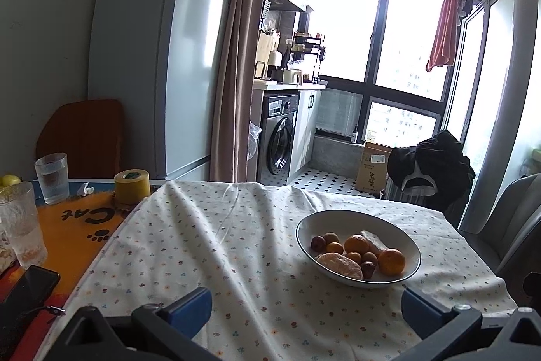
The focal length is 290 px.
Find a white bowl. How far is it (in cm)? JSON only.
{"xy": [346, 223], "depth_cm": 52.9}
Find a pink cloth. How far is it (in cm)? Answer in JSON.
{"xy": [443, 49], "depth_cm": 168.2}
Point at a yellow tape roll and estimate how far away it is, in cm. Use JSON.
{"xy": [130, 183], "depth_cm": 50.4}
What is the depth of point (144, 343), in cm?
7.8
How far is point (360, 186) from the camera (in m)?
2.700
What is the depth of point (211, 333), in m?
0.302
